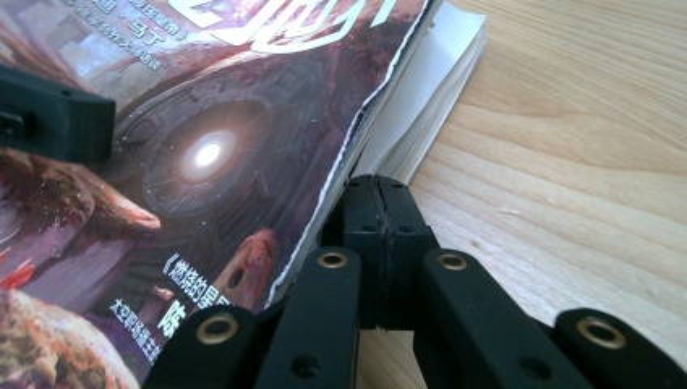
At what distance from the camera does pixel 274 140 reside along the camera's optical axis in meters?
0.101

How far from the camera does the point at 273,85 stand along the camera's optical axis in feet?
0.373

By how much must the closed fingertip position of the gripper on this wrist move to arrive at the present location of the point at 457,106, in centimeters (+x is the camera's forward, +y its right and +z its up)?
(2.9, 3.7, 4.2)

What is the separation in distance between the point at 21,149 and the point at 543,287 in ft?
0.529

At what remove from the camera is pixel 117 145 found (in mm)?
114

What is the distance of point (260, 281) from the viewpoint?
86mm

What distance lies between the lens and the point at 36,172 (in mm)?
110

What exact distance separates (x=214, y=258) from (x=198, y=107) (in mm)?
57

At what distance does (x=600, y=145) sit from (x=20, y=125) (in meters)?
0.185

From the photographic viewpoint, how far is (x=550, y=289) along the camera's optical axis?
0.102 metres

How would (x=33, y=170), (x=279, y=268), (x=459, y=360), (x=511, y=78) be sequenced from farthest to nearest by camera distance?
(x=511, y=78) > (x=33, y=170) > (x=279, y=268) > (x=459, y=360)

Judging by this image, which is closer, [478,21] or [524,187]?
[524,187]

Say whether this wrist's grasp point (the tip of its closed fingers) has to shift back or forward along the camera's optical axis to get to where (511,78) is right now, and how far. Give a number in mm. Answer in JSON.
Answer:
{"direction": "forward", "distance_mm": 32}

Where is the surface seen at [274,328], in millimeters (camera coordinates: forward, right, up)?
(63, -12, -24)

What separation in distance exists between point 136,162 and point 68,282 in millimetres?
38

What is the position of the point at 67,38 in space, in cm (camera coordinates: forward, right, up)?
(13.5, -10.6, 6.0)

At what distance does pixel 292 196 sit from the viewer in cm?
9.3

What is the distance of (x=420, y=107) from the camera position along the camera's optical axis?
13.5 cm

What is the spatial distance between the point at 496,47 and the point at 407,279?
0.414 ft

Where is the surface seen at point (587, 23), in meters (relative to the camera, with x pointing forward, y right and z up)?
(0.156, 0.109, 0.076)

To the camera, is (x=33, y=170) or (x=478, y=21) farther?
(x=478, y=21)

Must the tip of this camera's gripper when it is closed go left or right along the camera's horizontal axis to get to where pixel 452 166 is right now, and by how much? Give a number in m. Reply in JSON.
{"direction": "right", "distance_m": 0.031}

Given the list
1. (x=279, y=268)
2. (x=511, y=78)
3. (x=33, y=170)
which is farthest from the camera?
(x=511, y=78)

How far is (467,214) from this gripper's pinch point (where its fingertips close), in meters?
0.033

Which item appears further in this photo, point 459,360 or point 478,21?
point 478,21

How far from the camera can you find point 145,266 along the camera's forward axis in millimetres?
91
